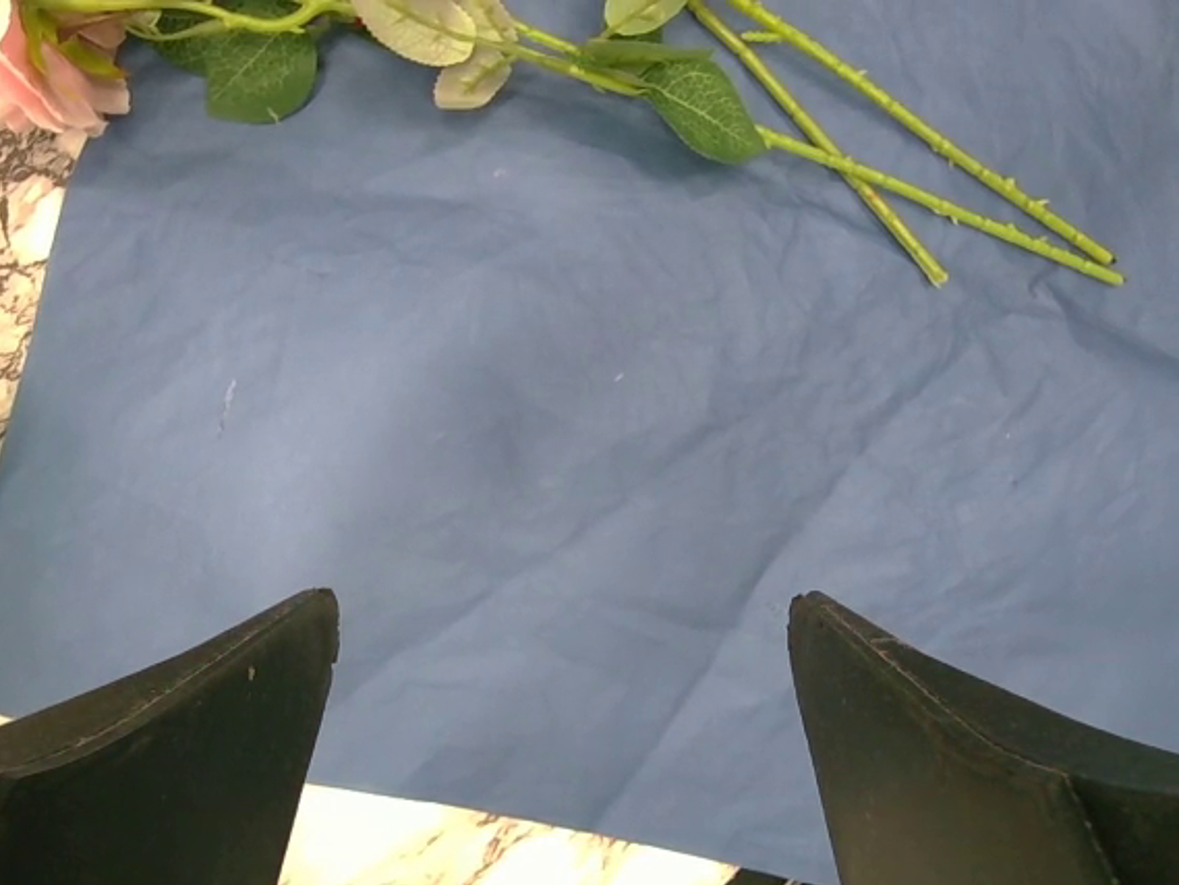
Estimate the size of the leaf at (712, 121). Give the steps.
Actual size: about 4.1 cm
Edges: (669, 63), (742, 161)
Size in pixels = sqrt((742 - 669)^2 + (161 - 63)^2) = 122 px
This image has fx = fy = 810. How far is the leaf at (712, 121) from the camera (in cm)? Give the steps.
Depth = focal length * actual size / size in pixels = 810 * 4.1 / 122 = 27.2 cm
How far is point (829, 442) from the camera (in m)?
0.332
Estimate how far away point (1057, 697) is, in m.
0.365
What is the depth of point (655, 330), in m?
0.313
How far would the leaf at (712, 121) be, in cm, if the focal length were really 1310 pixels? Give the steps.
Depth = focal length * actual size / size in pixels = 1310 * 4.1 / 122 = 44.0 cm
